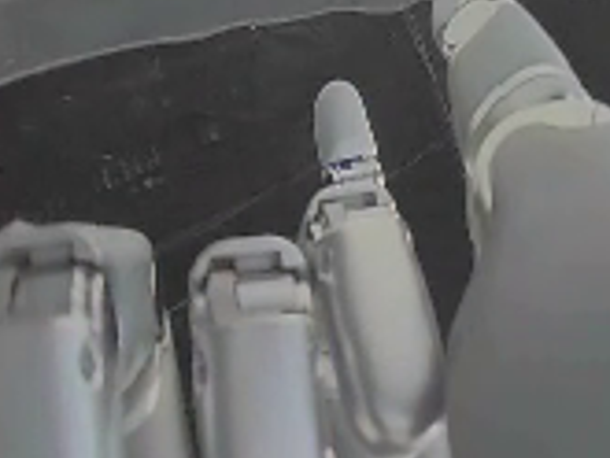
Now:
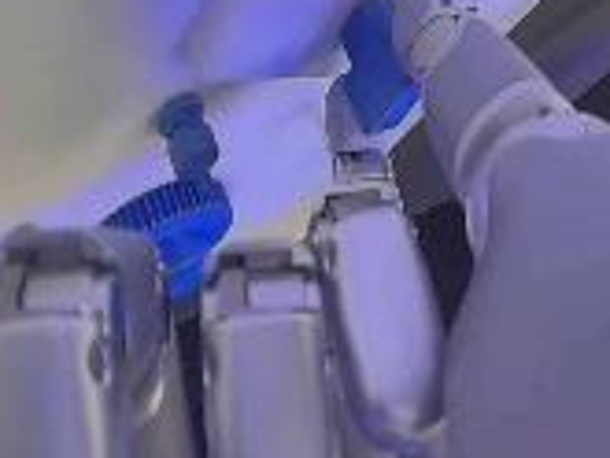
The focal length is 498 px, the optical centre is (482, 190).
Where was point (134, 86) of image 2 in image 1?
out of view
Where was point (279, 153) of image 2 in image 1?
out of view
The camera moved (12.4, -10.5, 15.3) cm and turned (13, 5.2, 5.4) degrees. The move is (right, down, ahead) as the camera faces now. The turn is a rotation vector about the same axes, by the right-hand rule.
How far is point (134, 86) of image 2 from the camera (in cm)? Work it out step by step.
In image 1: out of view, so can't triangulate
Depth ≈ 10.1 cm
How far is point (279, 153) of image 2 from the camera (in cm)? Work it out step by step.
In image 1: out of view, so can't triangulate
Depth ≈ 19.3 cm
